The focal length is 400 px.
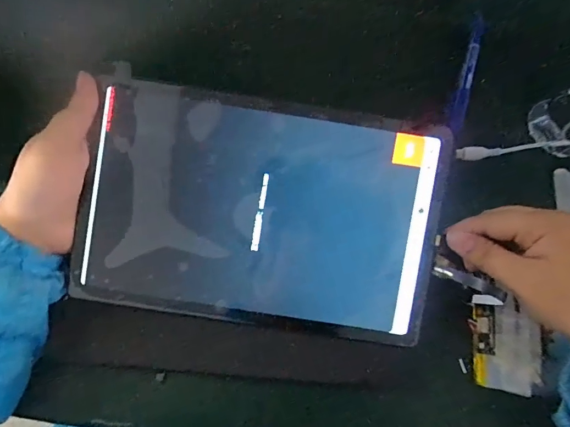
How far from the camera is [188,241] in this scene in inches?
10.56

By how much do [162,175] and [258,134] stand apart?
70 millimetres

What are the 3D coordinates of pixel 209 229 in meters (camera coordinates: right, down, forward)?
(-0.051, 0.011, 0.269)

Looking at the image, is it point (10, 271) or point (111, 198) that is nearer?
point (10, 271)

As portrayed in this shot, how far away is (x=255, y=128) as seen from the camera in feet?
0.868

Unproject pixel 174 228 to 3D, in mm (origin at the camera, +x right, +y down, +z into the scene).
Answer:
(-75, 10, 268)

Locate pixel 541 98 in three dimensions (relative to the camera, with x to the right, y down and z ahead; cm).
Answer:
(22.1, -10.0, 35.7)

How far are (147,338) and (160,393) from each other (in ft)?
0.129

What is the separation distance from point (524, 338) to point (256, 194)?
8.68 inches

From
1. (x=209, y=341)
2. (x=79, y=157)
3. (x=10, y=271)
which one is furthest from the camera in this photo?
(x=209, y=341)

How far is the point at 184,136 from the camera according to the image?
0.264 meters

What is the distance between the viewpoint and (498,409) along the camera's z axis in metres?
0.290

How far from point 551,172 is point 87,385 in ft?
1.333

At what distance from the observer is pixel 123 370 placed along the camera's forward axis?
0.283 metres

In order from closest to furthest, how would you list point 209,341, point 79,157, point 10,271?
point 10,271, point 79,157, point 209,341

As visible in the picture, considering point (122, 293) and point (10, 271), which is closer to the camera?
point (10, 271)

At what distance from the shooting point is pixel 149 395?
0.919 feet

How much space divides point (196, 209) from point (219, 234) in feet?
0.074

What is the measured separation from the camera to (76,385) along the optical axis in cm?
27.8

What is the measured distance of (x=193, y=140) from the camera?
26.4 centimetres

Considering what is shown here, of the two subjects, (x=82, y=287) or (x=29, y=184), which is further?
(x=82, y=287)

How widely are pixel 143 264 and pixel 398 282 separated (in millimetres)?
174

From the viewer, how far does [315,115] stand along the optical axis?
0.885 ft
